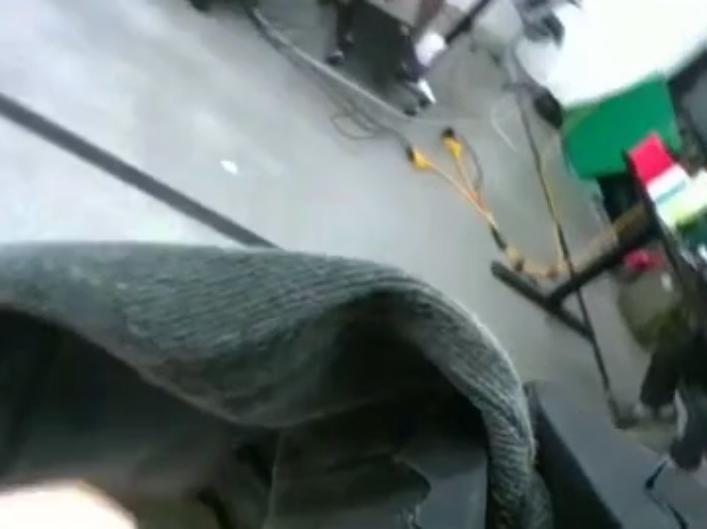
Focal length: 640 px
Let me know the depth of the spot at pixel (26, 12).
6.4 ft.
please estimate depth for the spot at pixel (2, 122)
5.5 ft.
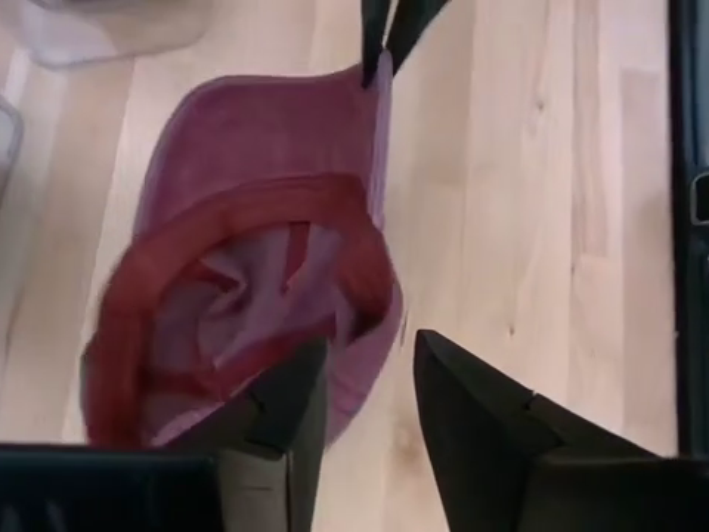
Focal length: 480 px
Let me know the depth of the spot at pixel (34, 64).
1.2 ft.
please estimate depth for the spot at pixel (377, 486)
1.2 ft.
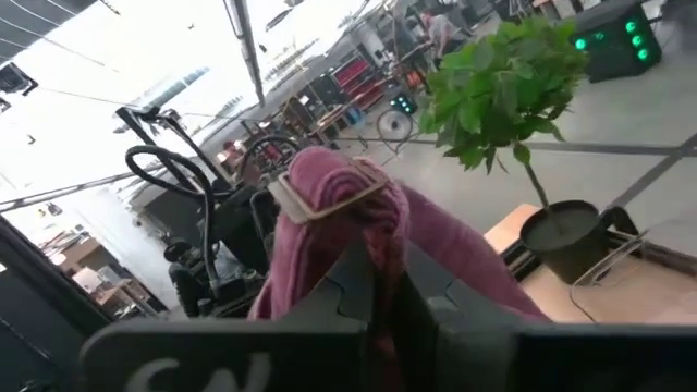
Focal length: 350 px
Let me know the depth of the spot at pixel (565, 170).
7.6 ft.
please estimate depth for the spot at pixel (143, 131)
6.1 ft.
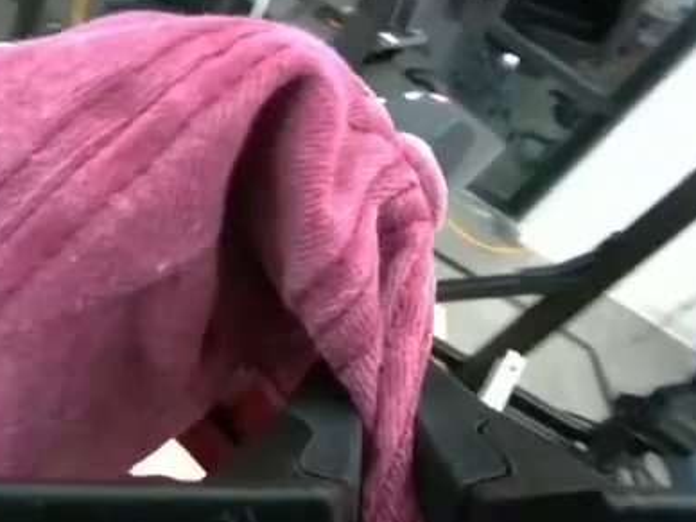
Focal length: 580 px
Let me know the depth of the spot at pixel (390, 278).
0.3 ft.
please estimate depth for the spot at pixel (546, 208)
12.3 ft.
